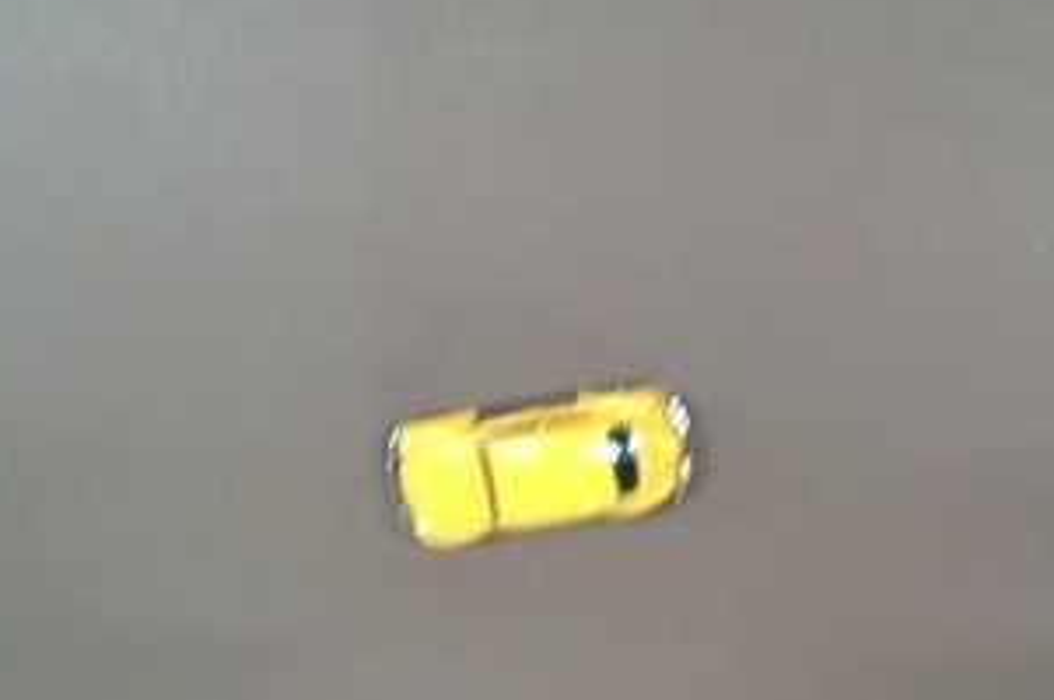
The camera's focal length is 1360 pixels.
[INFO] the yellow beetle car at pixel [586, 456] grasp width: 0.04 metres
